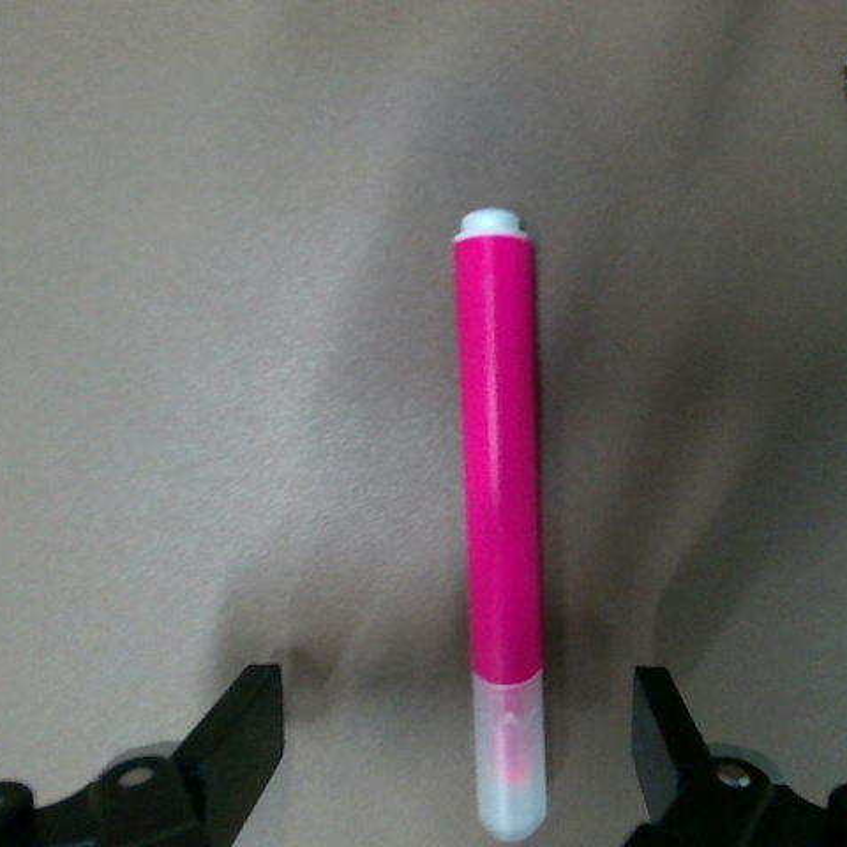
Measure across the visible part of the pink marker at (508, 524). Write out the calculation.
Physical size ≈ 1.5 cm
Edges: (466, 525), (537, 524)
Apparent size = √((537 - 466)² + (525 - 524)²) = 71 px
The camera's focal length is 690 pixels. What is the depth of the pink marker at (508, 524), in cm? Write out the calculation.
Depth = focal length × physical size / apparent size = 690 × 1.5 / 71 = 14.6 cm
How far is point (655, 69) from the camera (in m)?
0.143
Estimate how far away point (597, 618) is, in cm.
15.3
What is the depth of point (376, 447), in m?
0.149
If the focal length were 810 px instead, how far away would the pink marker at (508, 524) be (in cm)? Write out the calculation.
Depth = focal length × physical size / apparent size = 810 × 1.5 / 71 = 17.1 cm
